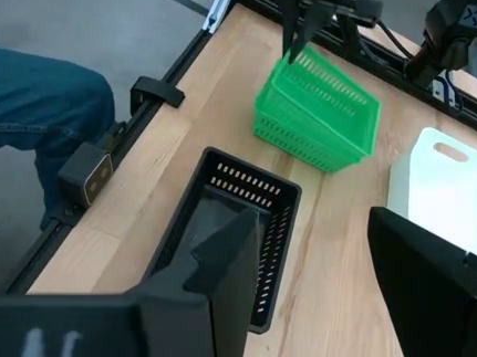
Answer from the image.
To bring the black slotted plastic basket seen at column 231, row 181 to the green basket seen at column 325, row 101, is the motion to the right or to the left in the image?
Right

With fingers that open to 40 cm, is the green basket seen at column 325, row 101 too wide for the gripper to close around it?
Nope

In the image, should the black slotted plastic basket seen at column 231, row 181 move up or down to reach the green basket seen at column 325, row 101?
Up

